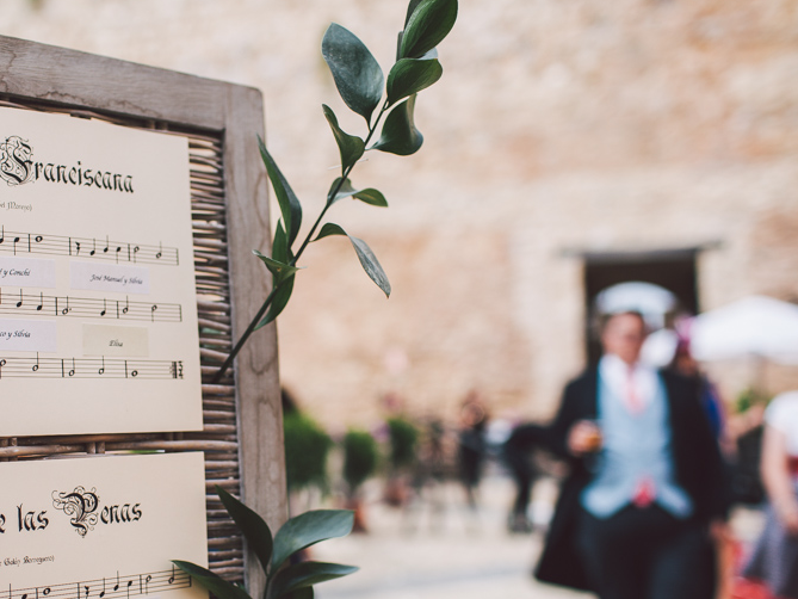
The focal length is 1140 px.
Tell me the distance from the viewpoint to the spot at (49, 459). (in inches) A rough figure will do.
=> 59 in
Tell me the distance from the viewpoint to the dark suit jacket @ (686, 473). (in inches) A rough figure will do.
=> 181 in
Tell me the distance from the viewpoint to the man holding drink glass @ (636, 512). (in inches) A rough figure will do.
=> 179 in
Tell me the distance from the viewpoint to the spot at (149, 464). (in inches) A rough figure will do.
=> 61 in
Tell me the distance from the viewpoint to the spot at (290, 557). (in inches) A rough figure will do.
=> 63 in
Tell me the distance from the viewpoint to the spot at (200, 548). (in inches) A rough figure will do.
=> 62 in
